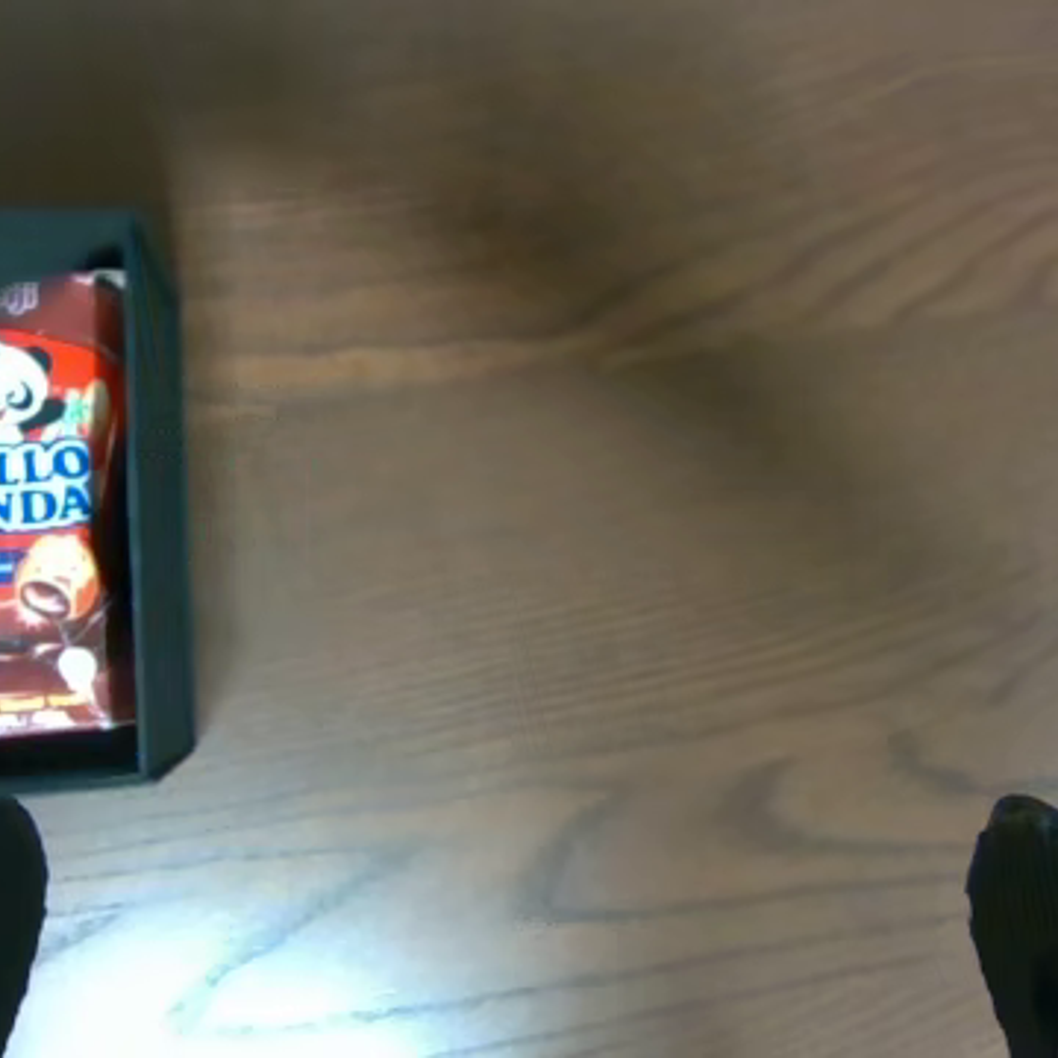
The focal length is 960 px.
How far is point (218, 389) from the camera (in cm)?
38.5
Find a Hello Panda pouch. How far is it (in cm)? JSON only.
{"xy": [4, 380], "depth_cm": 30.3}
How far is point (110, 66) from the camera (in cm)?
39.3
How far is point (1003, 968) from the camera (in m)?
0.087
